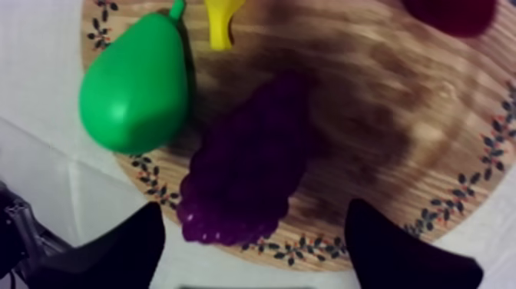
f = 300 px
The grapes is the destination. Which way should the pear be pushed: left or right? Right.
Which way sideways should the board at (x=383, y=100) move so that it sits halfway across the photo horizontally? Left.
Relative position in the image: is the pear right or left of the banana? Left.
To land on the pear, should the banana move up or down on screen? Down.
For reaching the grapes, does the board at (x=383, y=100) go up or down in the picture? Down.
Given a maximum jaw aperture of 6 inches, is the grapes too wide to be grasped between the jaws? No.
